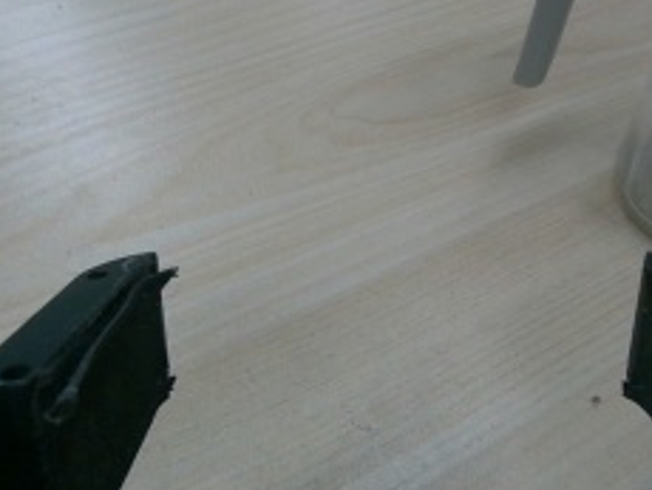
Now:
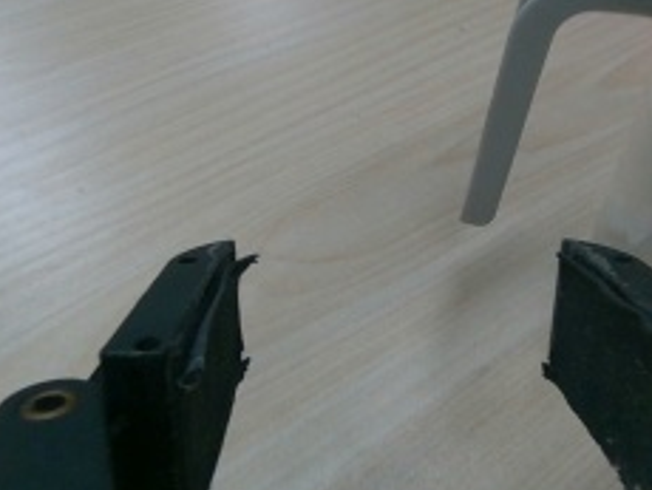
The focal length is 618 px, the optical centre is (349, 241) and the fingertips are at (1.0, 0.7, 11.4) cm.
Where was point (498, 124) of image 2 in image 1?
out of view
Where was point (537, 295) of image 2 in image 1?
[577, 161]
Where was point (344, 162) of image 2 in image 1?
[410, 50]
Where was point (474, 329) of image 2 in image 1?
[516, 181]
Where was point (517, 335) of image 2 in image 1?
[553, 190]
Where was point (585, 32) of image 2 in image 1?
out of view
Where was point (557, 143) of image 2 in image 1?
[612, 48]
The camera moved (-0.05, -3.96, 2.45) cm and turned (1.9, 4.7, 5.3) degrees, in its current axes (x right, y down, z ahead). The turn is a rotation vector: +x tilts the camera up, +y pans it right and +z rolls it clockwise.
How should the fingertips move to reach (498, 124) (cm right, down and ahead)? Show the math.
Same point in image 1: out of view, so can't triangulate
Estimated depth ≈ 15.5 cm
Right of the camera = (x - centre x) × depth / focal length = (498 - 349) × 15.5 / 618 = 3.7 cm
Down from the camera = (y - centre y) × depth / focal length = (124 - 241) × 15.5 / 618 = -2.9 cm
From the fingertips = (right, down, depth) - fingertips = (3.7, -2.9, 15.5) - (1.0, 0.7, 11.4) = (2.7, -3.6, 4.1) cm
Between the fingers? no
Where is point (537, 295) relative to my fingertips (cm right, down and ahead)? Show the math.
Same point in image 1: (577, 161)
Lens distortion: small
With the camera's turn undone = (577, 161) rotated by (-1.9, -4.7, -5.3) degrees = (513, 166)
Shift in y = 166 - 295 = -129 px
Pixels from centre = 166 - 241 = -75 px
Depth = (focal length × move down - pixels from centre × move ahead) / shift = (618 × (-3.96) - (-75) × 2.45) / (-129) = (-2447.28 - (-183.75)) / (-129) = -2263.53 / (-129) = 17.5 cm
Right of the camera = (x - centre x) × depth / focal length = (537 - 349) × 17.5 / 618 = 5.3 cm
Down from the camera = (y - centre y) × depth / focal length = (295 - 241) × 17.5 / 618 = 1.5 cm
From the fingertips = (right, down, depth) - fingertips = (5.3, 1.5, 17.5) - (1.0, 0.7, 11.4) = (4.3, 0.8, 6.1) cm
Between the fingers? no
